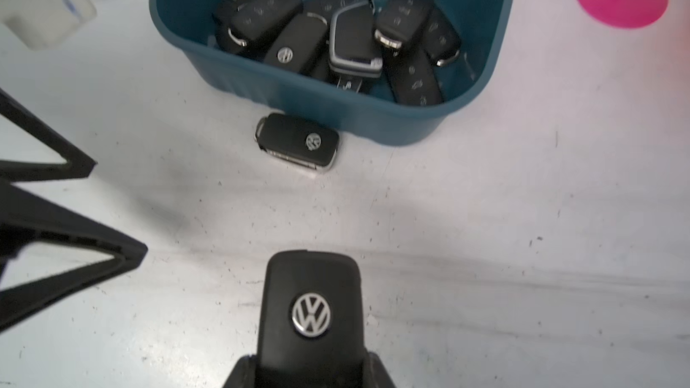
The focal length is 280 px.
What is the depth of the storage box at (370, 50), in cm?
18.7
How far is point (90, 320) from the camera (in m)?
0.216
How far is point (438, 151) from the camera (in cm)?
23.3
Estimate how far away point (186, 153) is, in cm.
24.9
